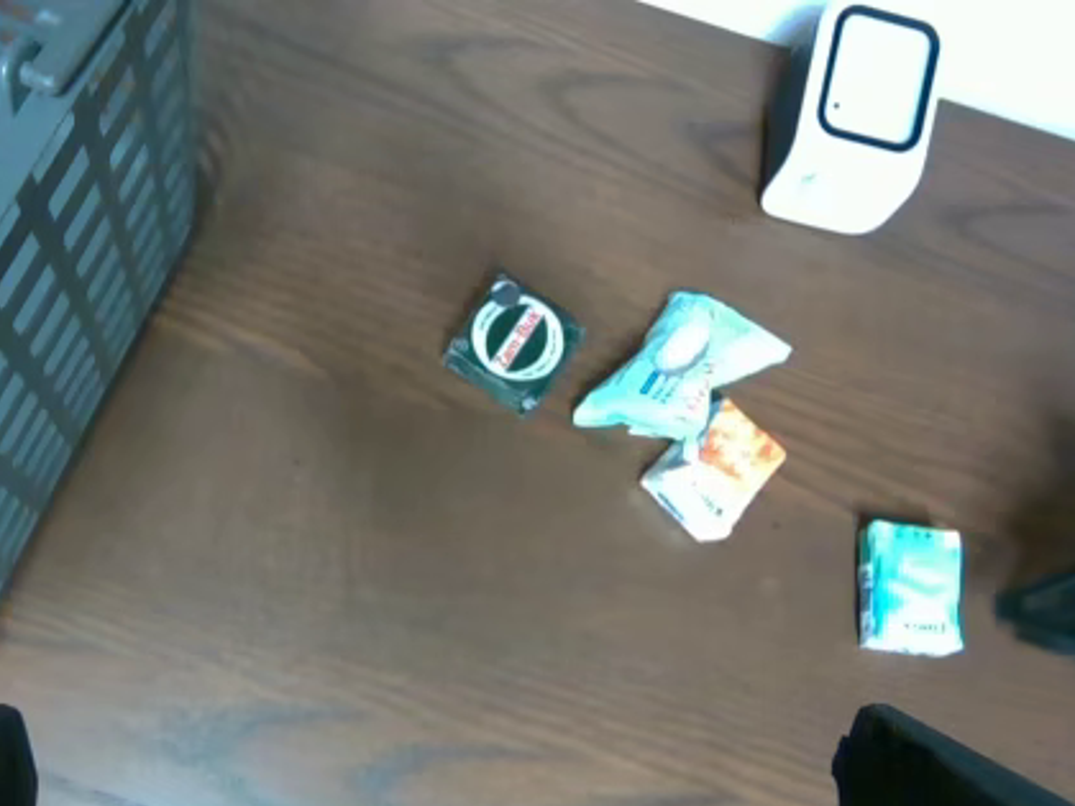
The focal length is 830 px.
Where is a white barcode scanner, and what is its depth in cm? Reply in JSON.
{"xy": [858, 93], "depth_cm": 51.4}
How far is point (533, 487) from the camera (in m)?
0.50
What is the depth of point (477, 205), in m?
0.54
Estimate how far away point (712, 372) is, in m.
0.49
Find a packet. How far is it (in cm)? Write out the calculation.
Position in the image: (710, 346)
Edge pixels: (638, 434), (738, 314)
Size in the image = √((738 − 638)² + (434 − 314)²) = 156 px
Real size ≈ 9.7 cm
Depth = focal length × real size / size in the image = 830 × 9.7 / 156 = 51.6 cm
